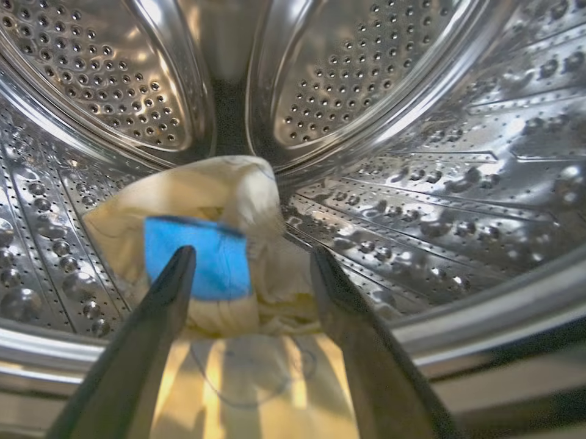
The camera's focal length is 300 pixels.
Operator: Less than 7 inches between the lens and the surface at (x=6, y=419)?
(A) No (B) Yes
Robot: B
Operator: Report the depth value at the surface at (x=12, y=387).
(A) 3.8 inches (B) 6.6 inches
Robot: A
Operator: What's the camera depth reading for the surface at (x=64, y=371)?
(A) 4.2 inches (B) 9.1 inches
Robot: A
Operator: Could you estimate how far the surface at (x=14, y=329) is from the camera?
(A) 2.1 inches (B) 4.1 inches
Robot: B
Operator: What's the distance to the surface at (x=32, y=360) from the camera position?
(A) 2.7 inches (B) 4.1 inches
Robot: B
